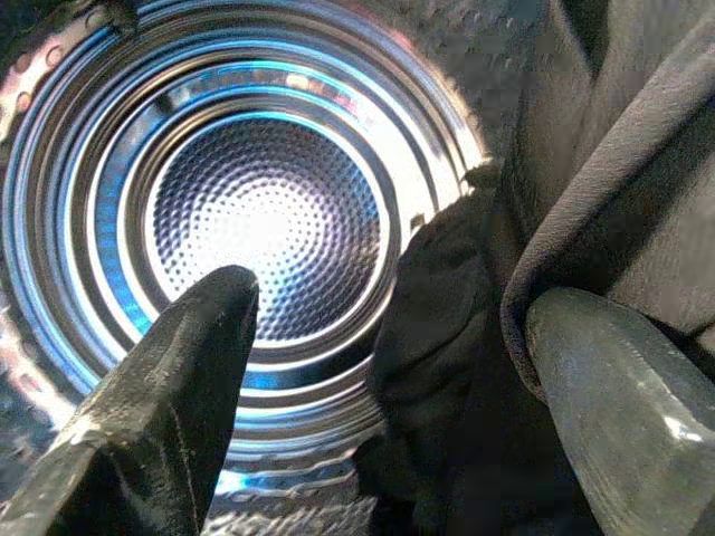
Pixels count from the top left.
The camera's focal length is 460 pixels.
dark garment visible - 1
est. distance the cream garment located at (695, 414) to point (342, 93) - no cream garment in view
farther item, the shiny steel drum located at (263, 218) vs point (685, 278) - the shiny steel drum located at (263, 218)
